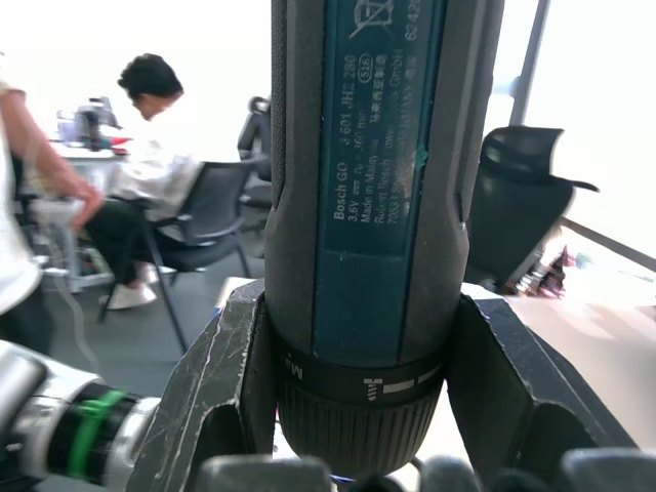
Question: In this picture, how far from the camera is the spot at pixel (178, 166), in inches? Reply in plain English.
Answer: The z-distance from the camera to the spot at pixel (178, 166) is 56.9 in.

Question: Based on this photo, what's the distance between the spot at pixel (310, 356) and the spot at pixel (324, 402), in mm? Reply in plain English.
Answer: As the crow flies, the spot at pixel (310, 356) to the spot at pixel (324, 402) is 10 mm.

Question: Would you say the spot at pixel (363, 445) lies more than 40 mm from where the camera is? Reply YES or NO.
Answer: YES

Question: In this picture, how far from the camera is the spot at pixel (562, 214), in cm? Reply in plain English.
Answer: Measured from the camera, the spot at pixel (562, 214) is 100.2 cm away.

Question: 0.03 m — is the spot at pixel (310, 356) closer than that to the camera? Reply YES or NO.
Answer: NO

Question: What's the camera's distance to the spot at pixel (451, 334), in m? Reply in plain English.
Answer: The spot at pixel (451, 334) has a depth from the camera of 0.079 m.

